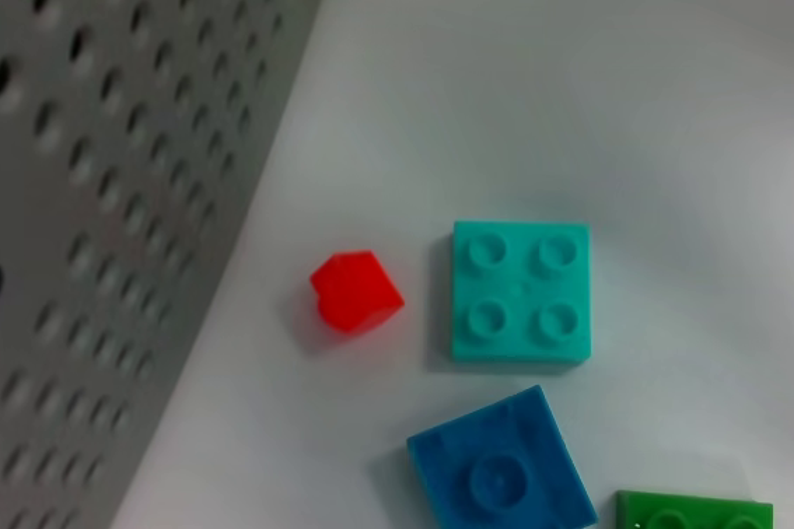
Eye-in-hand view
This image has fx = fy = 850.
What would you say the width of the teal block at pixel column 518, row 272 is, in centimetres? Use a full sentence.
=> Side to side, the width of the teal block at pixel column 518, row 272 is about 3.1 cm.
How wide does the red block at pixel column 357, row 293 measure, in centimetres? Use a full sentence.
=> To fit around the red block at pixel column 357, row 293, the fingers should spread 1.8 cm.
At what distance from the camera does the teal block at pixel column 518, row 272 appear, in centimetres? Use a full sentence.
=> In this image, the depth of the teal block at pixel column 518, row 272 is roughly 19.3 cm.
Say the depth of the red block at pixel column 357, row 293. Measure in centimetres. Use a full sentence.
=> From where the picture was taken, the red block at pixel column 357, row 293 is about 18.9 cm away.
